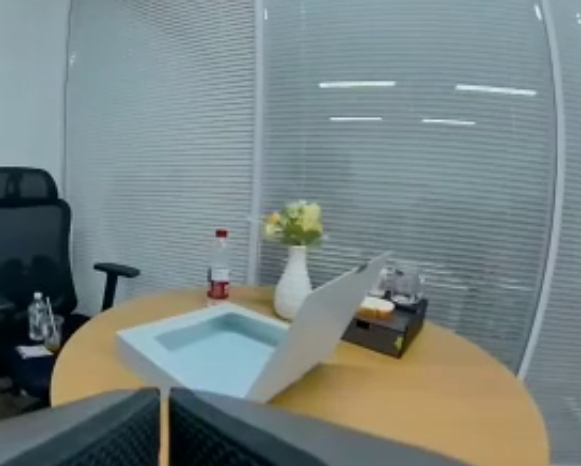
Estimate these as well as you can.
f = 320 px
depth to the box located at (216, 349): 65 cm
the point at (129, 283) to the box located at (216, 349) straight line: 98 cm
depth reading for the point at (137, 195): 136 cm
